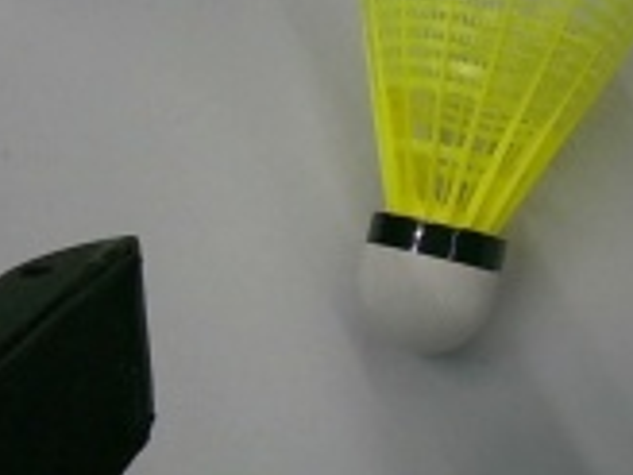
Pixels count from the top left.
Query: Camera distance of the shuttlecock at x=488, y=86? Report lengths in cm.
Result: About 14.5 cm.
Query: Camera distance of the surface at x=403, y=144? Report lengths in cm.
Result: About 15.4 cm.
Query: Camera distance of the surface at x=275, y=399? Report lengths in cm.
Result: About 17.5 cm.
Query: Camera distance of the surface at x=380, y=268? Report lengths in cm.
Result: About 15.3 cm.
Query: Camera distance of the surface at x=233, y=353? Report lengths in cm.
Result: About 18.0 cm.
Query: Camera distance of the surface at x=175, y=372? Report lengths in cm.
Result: About 18.1 cm.
